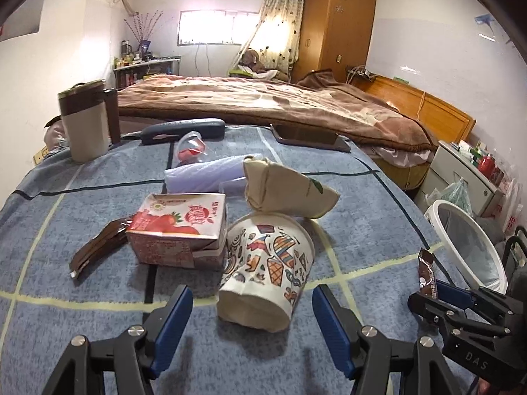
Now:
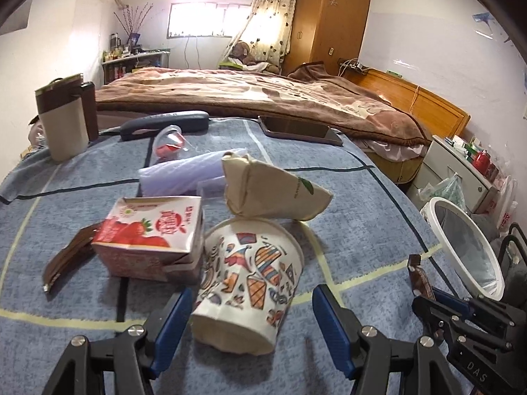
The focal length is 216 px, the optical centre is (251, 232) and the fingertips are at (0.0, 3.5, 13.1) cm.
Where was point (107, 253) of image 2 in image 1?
[141, 240]
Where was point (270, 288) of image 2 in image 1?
[287, 269]
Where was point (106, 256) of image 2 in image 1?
[139, 244]
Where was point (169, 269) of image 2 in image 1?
[197, 255]
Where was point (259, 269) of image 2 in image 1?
[277, 253]
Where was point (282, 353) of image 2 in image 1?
[296, 331]
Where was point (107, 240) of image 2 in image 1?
[140, 229]
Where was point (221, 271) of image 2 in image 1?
[243, 256]
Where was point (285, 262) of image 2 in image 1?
[299, 251]
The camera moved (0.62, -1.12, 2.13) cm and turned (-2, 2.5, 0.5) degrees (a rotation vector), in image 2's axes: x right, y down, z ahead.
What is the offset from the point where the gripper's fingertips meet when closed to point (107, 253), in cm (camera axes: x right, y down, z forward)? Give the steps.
In image 1: (141, 240)
Lens distortion: too large to triangulate
Depth by eye ~ 11.4 cm
Right of the camera ~ -9.1 cm
Down from the camera ~ 1.3 cm
Offset = (right, down, depth) - fingertips = (-9.1, 1.3, 11.4) - (0.0, 3.5, 13.1) = (-9.1, -2.2, -1.7) cm
Is that point where the fingertips would close? no
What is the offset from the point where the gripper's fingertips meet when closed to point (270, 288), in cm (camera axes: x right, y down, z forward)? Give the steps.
In image 1: (287, 269)
Lens distortion: small
With the camera's turn undone = (287, 269) rotated by (2, -2.5, -0.5) degrees = (277, 261)
Disparity in y = 261 - 288 = -27 px
Pixels from centre = 261 - 232 = 29 px
Depth = (focal length * move down - pixels from centre * move ahead) / disparity = (216 * (-1.12) - 29 * 2.13) / (-27) = (-241.92 - 61.77) / (-27) = -303.69 / (-27) = 11.2 cm
Right of the camera = (x - centre x) * depth / focal length = (270 - 251) * 11.2 / 216 = 1.0 cm
Down from the camera = (y - centre y) * depth / focal length = (288 - 232) * 11.2 / 216 = 2.9 cm
Offset = (right, down, depth) - fingertips = (1.0, 2.9, 11.2) - (0.0, 3.5, 13.1) = (1.0, -0.6, -1.9) cm
Is that point where the fingertips would close? yes
